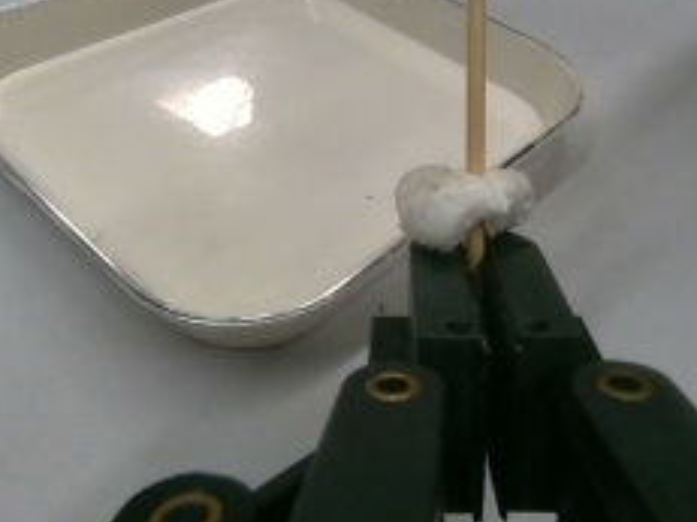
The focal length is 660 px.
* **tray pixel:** column 61, row 49
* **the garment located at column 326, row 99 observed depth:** not in frame
